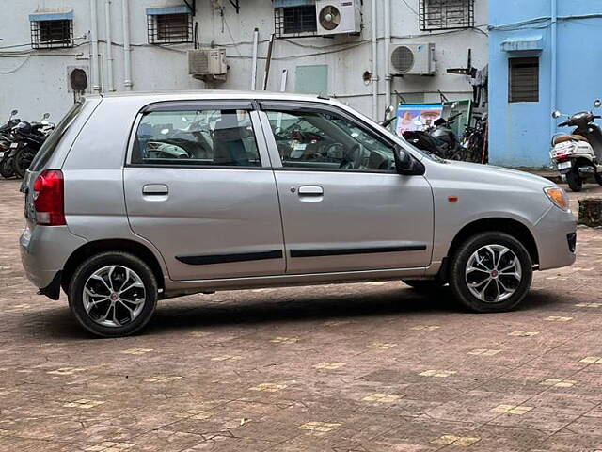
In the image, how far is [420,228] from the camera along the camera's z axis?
24.7 ft

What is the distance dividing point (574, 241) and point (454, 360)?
7.00 feet

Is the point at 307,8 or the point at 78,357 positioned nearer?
the point at 78,357

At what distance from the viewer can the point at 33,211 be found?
7094mm

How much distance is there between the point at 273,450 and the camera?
15.3 ft

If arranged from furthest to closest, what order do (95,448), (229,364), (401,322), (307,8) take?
1. (307,8)
2. (401,322)
3. (229,364)
4. (95,448)

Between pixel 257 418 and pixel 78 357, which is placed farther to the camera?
pixel 78 357

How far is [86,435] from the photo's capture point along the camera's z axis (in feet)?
16.3

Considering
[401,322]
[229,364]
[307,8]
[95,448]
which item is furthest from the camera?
[307,8]

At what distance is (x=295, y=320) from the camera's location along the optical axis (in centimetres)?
771

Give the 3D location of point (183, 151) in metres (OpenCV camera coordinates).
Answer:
(-0.81, -0.52, 7.29)

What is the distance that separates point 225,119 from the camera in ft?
24.3

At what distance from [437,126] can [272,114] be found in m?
13.9

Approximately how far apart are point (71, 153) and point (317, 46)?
18.8m

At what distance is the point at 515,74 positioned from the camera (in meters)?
21.7

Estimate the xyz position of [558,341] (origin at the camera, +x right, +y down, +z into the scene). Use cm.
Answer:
(163, 73, 668)

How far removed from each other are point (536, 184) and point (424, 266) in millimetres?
1062

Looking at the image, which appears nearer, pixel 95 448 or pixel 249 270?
pixel 95 448

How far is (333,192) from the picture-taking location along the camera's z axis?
7.37 metres

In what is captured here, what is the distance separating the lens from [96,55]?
26.8 meters

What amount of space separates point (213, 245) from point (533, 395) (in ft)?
8.66

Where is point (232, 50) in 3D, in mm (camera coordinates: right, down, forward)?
(-1689, -4345, 26188)

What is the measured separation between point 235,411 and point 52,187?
245 centimetres
